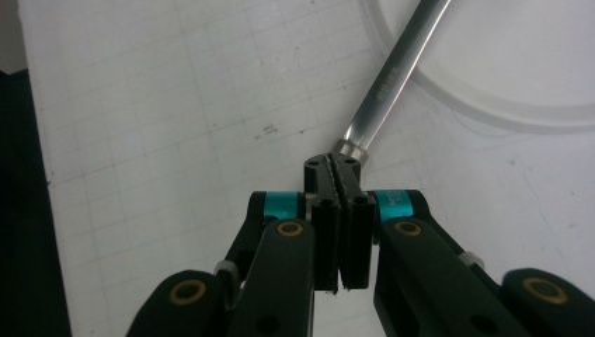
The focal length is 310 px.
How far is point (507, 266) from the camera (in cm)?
17.4
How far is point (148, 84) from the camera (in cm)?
21.5
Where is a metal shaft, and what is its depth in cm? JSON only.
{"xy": [385, 91], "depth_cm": 18.0}
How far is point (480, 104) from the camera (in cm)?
17.8
